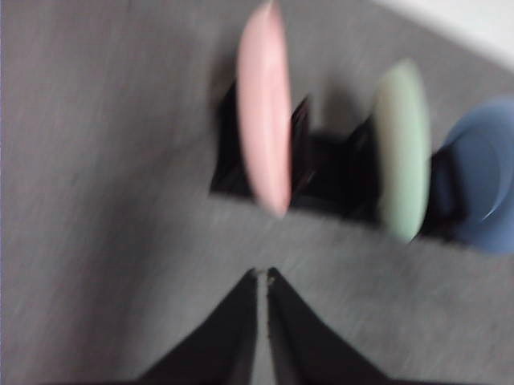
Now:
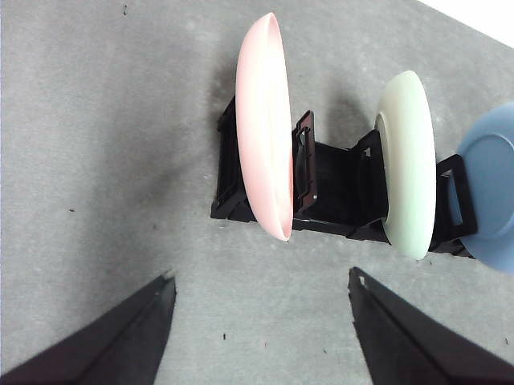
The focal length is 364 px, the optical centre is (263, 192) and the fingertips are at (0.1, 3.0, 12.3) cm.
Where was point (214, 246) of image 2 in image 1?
[213, 220]
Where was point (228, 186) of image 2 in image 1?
[228, 161]
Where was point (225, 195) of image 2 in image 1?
[225, 169]
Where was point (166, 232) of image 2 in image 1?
[166, 206]
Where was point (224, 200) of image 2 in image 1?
[224, 174]
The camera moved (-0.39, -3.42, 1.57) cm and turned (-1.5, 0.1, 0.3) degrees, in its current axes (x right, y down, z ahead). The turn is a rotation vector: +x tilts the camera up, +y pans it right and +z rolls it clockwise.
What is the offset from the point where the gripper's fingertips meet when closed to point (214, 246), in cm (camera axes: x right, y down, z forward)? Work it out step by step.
Same point in image 1: (213, 220)
Lens distortion: small
Corrected for the turn = (213, 220) rotated by (1.5, -0.1, -0.3) degrees = (213, 211)
Parallax in y = 211 - 246 = -35 px
Pixels from centre = 211 - 192 = 19 px
Depth = (focal length × move down - pixels from centre × move ahead) / parallax = (364 × (-3.42) - 19 × 1.57) / (-35) = (-1244.88 - 29.83) / (-35) = -1274.71 / (-35) = 36.4 cm
Right of the camera = (x - centre x) × depth / focal length = (214 - 263) × 36.4 / 364 = -4.9 cm
Down from the camera = (y - centre y) × depth / focal length = (246 - 192) × 36.4 / 364 = 5.4 cm
Offset = (right, down, depth) - fingertips = (-4.9, 5.4, 36.4) - (0.1, 3.0, 12.3) = (-5.0, 2.4, 24.1) cm
Between the fingers? no
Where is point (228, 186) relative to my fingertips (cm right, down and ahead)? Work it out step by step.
Same point in image 1: (228, 161)
Lens distortion: small
Corrected for the turn = (228, 161) rotated by (1.5, -0.1, -0.3) degrees = (227, 152)
Parallax in y = 152 - 186 = -34 px
Pixels from centre = 152 - 192 = -40 px
Depth = (focal length × move down - pixels from centre × move ahead) / parallax = (364 × (-3.42) - (-40) × 1.57) / (-34) = (-1244.88 - (-62.8)) / (-34) = -1182.08 / (-34) = 34.8 cm
Right of the camera = (x - centre x) × depth / focal length = (228 - 263) × 34.8 / 364 = -3.3 cm
Down from the camera = (y - centre y) × depth / focal length = (186 - 192) × 34.8 / 364 = -0.6 cm
Offset = (right, down, depth) - fingertips = (-3.3, -0.6, 34.8) - (0.1, 3.0, 12.3) = (-3.4, -3.6, 22.5) cm
Between the fingers? no
